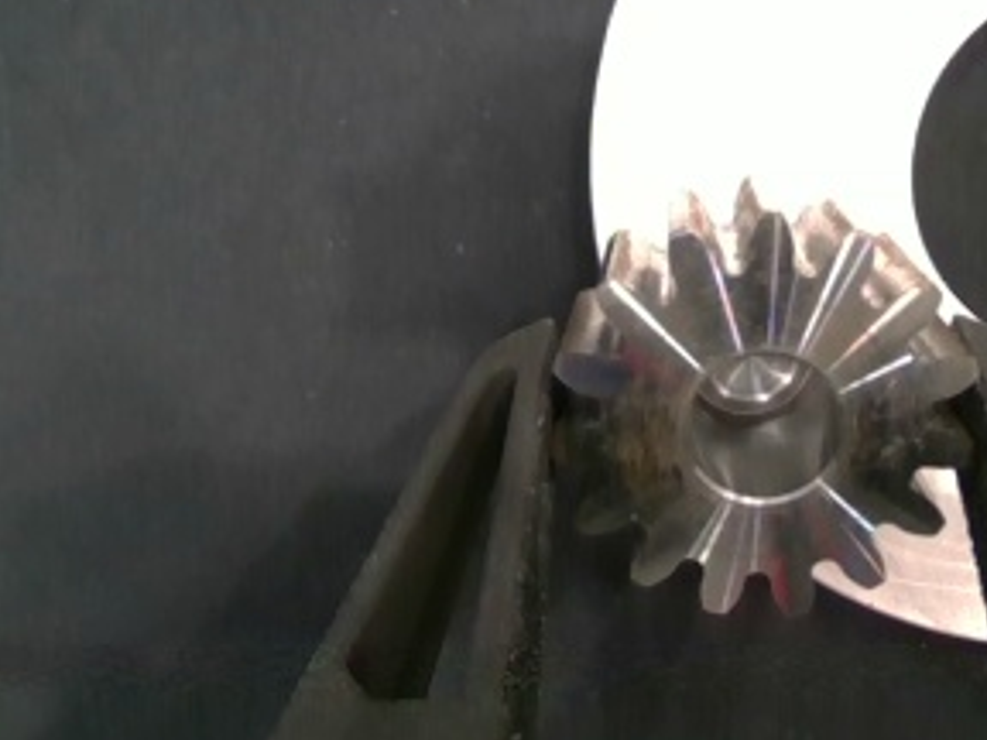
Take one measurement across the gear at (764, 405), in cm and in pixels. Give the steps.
Physical span ≈ 4.0 cm
Edge pixels: (565, 345), (955, 463)
Span in pixels = √((955 - 565)² + (463 - 345)²) = 407 px
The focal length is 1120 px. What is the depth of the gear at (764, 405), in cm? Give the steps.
Distance = focal length × physical span / span in pixels = 1120 × 4.0 / 407 = 11.0 cm
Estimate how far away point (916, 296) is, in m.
0.108
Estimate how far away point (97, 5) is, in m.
0.149
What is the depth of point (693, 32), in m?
0.143
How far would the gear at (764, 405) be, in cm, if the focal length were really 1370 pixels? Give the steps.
Distance = focal length × physical span / span in pixels = 1370 × 4.0 / 407 = 13.5 cm
